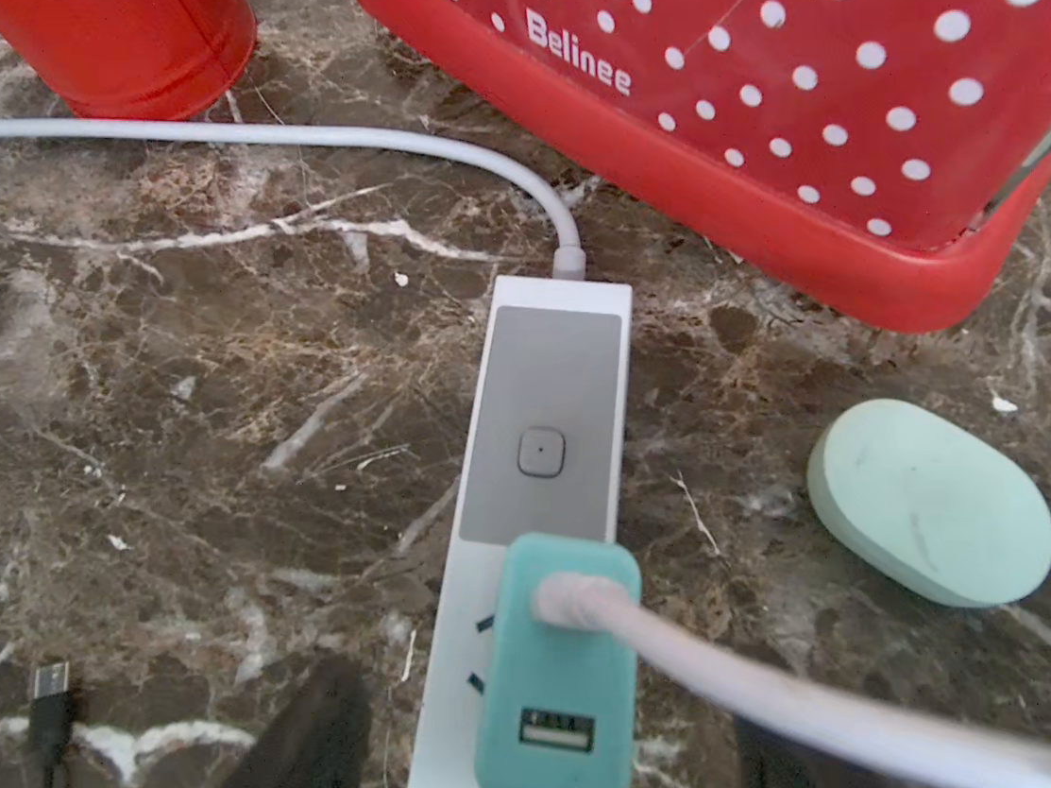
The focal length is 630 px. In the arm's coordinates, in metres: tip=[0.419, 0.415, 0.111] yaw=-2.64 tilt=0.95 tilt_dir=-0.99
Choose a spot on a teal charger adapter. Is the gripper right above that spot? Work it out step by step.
Teal charger adapter: pixel (555, 734)
Spot straight below the gripper: (564, 684)
Offset right in the image: about -0.002 m
Offset up in the image: about -0.007 m
Image right, in the arm's axes = (cos(yaw), sin(yaw)) = (cos(-2.64), sin(-2.64)) = (-0.877, -0.481)
Image up, in the arm's axes = (-sin(yaw), cos(yaw)) = (0.481, -0.877)
Move = offset right * image right + offset up * image up = -0.002 * (-0.877, -0.481) + (-0.007) * (0.481, -0.877) = (-0.002, 0.007) m
Goal = tip + move = (0.419, 0.415) + (-0.002, 0.007) = (0.417, 0.422) m
Distance to move = sqrt((-0.002)^2 + 0.007^2) = 0.007 m
Lined up (within 0.02 m)? 0.007 < 0.02, so yes
